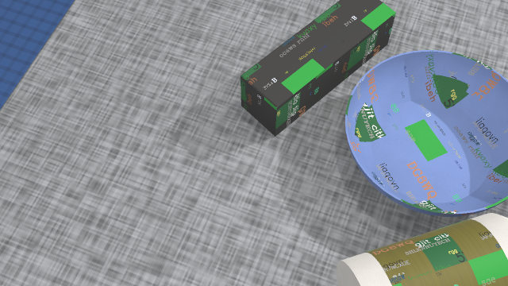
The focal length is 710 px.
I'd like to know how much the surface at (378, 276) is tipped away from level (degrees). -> 17
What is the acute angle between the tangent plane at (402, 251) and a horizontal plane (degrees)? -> 40
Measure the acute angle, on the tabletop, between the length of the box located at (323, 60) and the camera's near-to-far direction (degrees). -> 47
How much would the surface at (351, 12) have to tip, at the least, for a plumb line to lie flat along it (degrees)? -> 90
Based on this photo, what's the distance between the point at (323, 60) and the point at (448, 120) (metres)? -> 0.096
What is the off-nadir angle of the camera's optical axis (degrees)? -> 30
